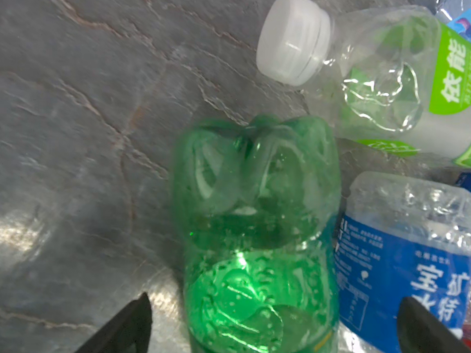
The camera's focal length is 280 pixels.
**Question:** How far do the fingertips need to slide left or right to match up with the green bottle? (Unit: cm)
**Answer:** It comes to 0.2 centimetres to the left.

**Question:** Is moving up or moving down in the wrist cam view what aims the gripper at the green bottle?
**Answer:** Looks like up.

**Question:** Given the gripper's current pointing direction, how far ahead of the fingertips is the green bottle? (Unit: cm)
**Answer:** 1.0 centimetres in the pointing direction.

